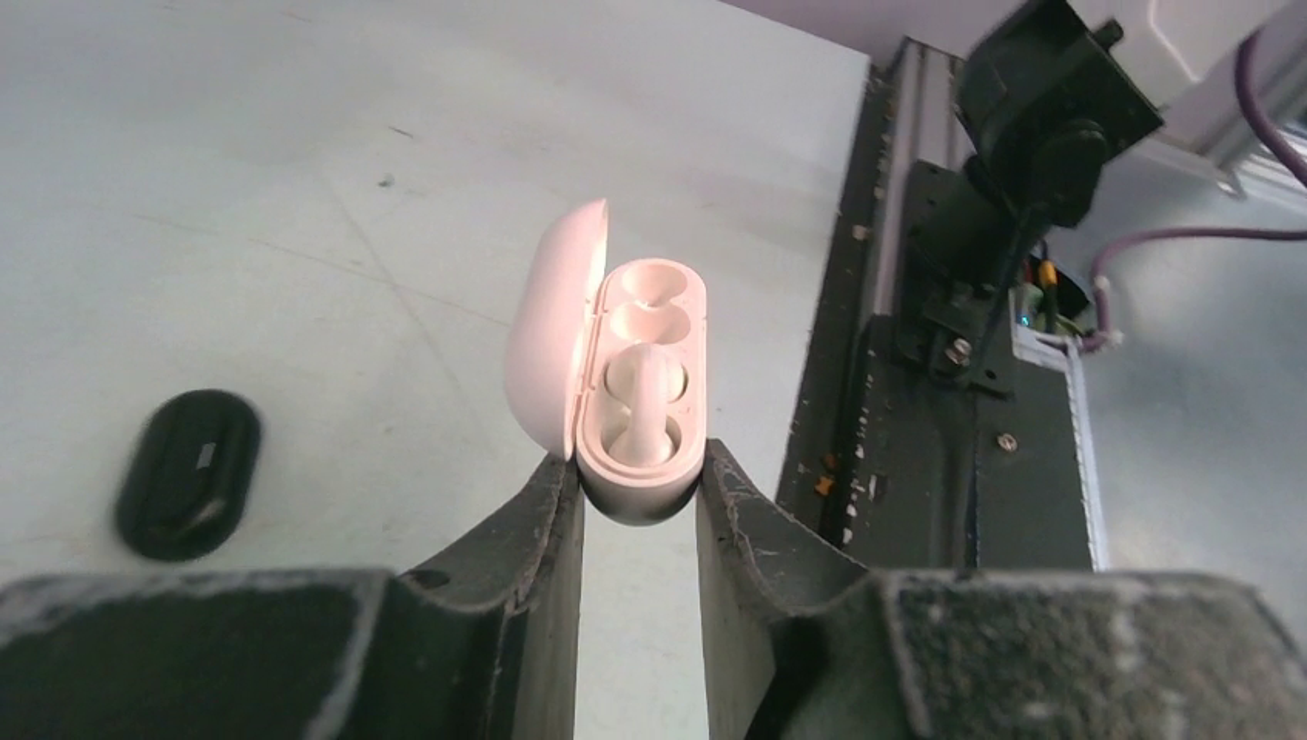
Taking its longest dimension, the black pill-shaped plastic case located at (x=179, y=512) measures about 6.3 cm.
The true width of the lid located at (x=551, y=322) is 1.3 cm.
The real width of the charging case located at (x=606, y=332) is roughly 3.9 cm.
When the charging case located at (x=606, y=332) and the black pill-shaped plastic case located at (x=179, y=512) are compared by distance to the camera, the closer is the charging case.
